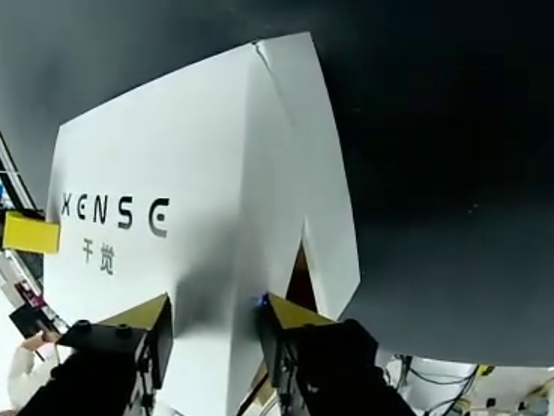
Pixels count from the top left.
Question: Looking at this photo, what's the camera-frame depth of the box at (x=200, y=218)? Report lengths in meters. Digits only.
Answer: 0.110

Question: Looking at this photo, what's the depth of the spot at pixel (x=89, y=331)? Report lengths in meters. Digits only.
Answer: 0.074

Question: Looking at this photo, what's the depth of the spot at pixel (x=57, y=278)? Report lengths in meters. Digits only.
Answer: 0.182

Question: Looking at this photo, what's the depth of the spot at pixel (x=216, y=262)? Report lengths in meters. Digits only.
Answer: 0.106

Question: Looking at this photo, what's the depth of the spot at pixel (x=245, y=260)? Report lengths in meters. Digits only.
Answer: 0.104

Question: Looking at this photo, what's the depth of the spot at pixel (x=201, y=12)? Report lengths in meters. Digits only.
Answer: 0.136

